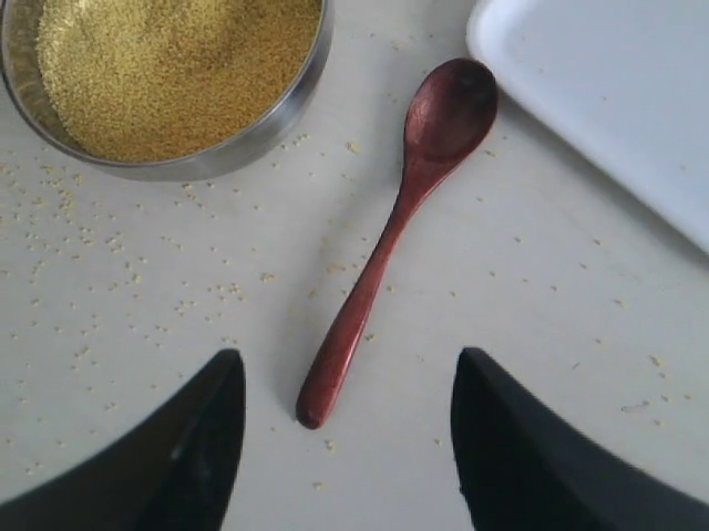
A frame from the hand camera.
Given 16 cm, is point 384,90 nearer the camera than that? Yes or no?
No.
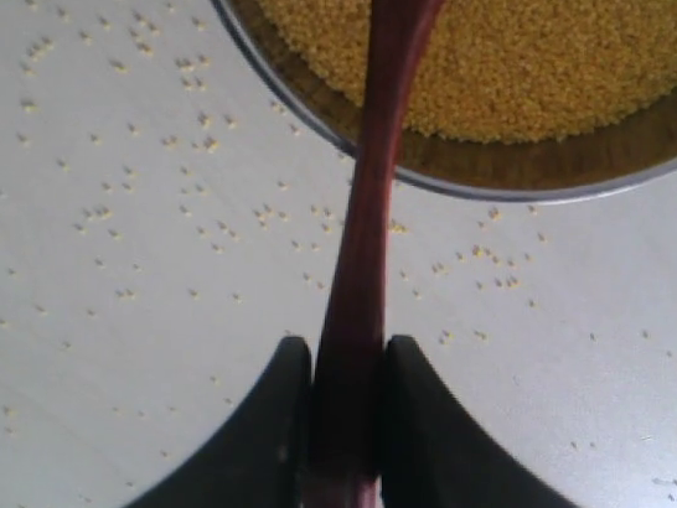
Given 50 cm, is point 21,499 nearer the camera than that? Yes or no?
Yes.
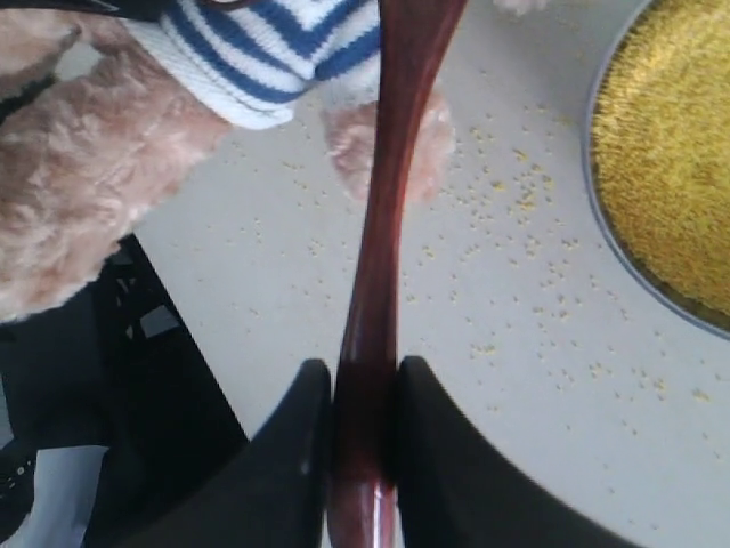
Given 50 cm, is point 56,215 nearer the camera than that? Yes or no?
Yes.
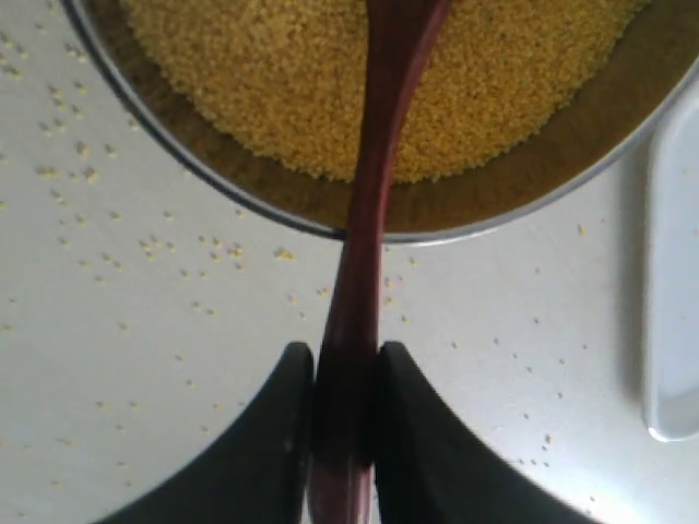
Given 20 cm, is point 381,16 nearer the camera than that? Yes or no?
Yes.
